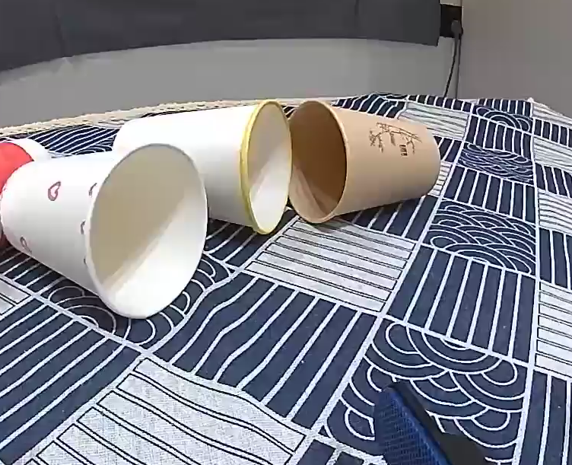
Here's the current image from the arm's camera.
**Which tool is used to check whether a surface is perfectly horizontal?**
A spirit level

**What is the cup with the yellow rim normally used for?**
Holding drinks

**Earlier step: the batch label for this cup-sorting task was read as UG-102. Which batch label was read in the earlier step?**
The batch label read earlier was UG-102.

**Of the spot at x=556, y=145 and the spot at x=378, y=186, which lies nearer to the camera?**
The spot at x=378, y=186 is closer to the camera.

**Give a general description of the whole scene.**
Several cups lie on their sides on a navy and white patchwork-patterned cloth, including a heart-print one, a yellow-rimmed one and a tan one. Part of a red object shows at the left edge, and a dark blue piece pokes in at the bottom. Behind the table are a dark grey surface and a pale wall.

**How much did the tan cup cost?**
Can't tell from the photo

